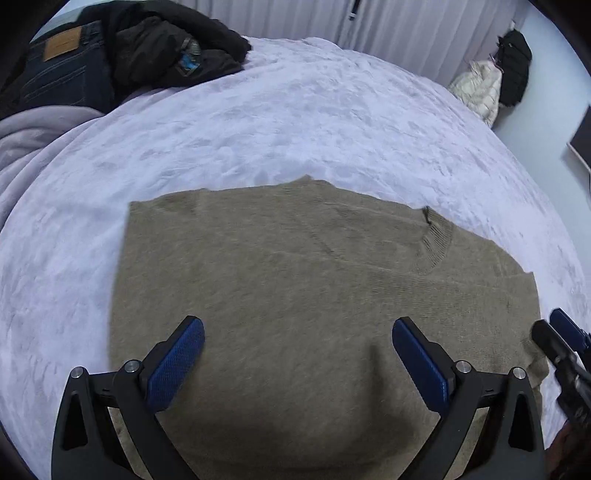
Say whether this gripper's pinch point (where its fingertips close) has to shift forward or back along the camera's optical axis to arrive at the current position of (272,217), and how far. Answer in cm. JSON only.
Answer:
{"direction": "forward", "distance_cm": 4.6}

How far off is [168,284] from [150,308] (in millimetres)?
20

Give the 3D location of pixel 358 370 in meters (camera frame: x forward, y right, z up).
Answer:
(0.116, 0.035, -0.069)

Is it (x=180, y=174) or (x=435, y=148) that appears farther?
(x=435, y=148)

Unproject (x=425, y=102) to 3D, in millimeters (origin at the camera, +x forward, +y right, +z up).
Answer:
(495, 386, 451)

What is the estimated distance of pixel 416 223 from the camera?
0.681 ft

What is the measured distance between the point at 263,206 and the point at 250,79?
1.285 ft

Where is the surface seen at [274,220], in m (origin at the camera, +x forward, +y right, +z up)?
(0.176, -0.018, 0.025)

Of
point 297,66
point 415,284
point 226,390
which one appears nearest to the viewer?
point 226,390

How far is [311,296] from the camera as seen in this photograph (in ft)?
0.458

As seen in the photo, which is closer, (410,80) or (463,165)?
(463,165)

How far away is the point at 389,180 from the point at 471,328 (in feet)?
0.600

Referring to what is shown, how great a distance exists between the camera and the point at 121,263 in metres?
0.130

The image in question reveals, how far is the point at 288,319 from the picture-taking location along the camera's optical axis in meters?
0.130

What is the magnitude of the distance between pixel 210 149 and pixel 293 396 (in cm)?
24.9

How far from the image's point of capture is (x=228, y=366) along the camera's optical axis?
0.108 meters

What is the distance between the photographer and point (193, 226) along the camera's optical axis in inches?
6.19

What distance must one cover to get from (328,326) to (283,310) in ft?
0.095

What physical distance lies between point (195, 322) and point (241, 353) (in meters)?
0.032

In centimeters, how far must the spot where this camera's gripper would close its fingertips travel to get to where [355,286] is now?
4.4

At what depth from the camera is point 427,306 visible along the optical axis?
14.7 centimetres

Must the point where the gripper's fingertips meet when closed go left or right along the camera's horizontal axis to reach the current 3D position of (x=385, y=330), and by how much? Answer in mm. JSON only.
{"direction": "right", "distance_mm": 57}

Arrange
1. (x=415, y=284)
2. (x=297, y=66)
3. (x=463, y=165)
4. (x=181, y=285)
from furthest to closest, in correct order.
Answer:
(x=297, y=66)
(x=463, y=165)
(x=415, y=284)
(x=181, y=285)

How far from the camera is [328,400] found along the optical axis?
0.345 ft

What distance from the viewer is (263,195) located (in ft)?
0.610

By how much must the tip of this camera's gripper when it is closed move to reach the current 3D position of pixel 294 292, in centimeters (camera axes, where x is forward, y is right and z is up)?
(0.9, -0.1, 1.0)

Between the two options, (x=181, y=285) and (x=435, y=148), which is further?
(x=435, y=148)
